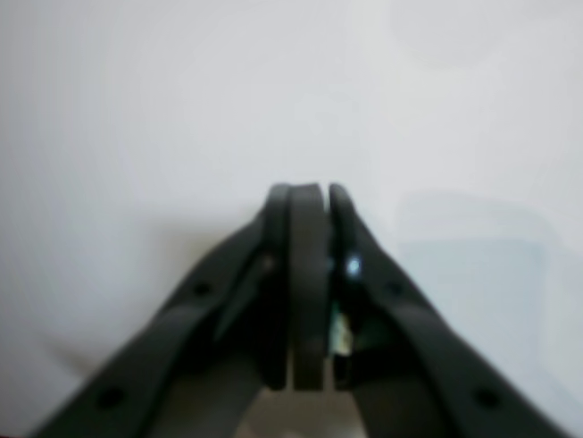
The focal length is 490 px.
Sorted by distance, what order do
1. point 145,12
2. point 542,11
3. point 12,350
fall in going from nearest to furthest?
point 542,11, point 145,12, point 12,350

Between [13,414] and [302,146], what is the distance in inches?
12.59

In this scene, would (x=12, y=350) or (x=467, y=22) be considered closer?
(x=467, y=22)

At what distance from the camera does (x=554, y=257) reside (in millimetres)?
137

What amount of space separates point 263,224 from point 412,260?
0.073m

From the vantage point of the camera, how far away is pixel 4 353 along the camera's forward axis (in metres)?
0.338

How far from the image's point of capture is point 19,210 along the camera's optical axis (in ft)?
0.934

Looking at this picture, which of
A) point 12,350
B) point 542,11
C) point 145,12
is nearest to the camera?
point 542,11

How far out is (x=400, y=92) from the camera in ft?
0.500

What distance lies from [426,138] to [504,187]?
2.8 centimetres

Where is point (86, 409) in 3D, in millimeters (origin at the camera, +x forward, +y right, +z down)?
(62, -26, 25)

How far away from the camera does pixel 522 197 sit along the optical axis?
138 millimetres

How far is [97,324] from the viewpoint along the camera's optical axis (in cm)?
26.9

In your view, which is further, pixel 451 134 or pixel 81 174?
pixel 81 174

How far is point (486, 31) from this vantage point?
13.4 centimetres

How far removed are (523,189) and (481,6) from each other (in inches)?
2.03

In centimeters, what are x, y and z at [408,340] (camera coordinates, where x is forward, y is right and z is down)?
(7.4, 1.8, 1.9)

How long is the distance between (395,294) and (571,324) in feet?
0.273

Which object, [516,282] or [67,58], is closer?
[516,282]

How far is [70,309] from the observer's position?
28.0 cm

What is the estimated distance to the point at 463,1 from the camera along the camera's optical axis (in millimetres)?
136

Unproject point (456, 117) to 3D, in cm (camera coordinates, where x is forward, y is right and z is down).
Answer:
(14.4, 4.9, -3.0)
